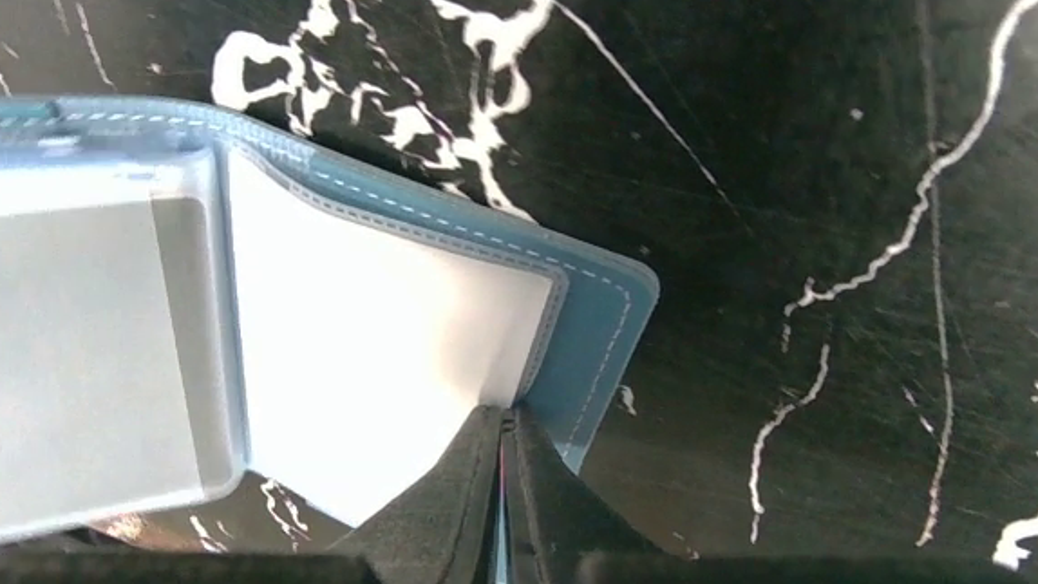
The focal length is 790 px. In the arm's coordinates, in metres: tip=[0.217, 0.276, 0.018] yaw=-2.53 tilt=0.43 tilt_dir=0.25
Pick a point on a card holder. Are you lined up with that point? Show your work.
Card holder: pixel (100, 301)
Where the gripper would land: (508, 400)
Error right in the image ~ -0.066 m
Error up in the image ~ 0.024 m
Image right, in the arm's axes = (cos(yaw), sin(yaw)) = (cos(-2.53), sin(-2.53)) = (-0.819, -0.574)
Image up, in the arm's axes = (-sin(yaw), cos(yaw)) = (0.574, -0.819)
Move = error right * image right + error up * image up = -0.066 * (-0.819, -0.574) + 0.024 * (0.574, -0.819) = (0.068, 0.018) m
Goal = tip + move = (0.217, 0.276) + (0.068, 0.018) = (0.285, 0.294) m
Distance to move = sqrt(0.068**2 + 0.018**2) = 0.070 m
Lined up (within 0.02 m)? 0.070 >= 0.02, so no
